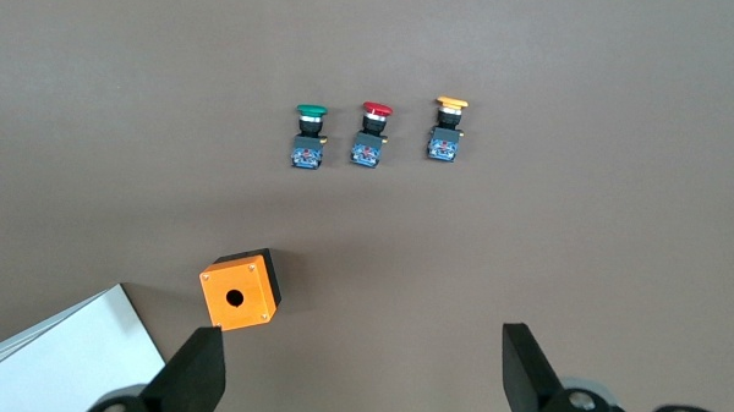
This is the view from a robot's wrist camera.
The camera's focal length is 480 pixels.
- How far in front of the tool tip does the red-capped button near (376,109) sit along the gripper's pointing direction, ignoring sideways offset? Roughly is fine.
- That'd be 43 cm.
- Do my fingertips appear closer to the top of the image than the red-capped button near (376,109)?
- No.
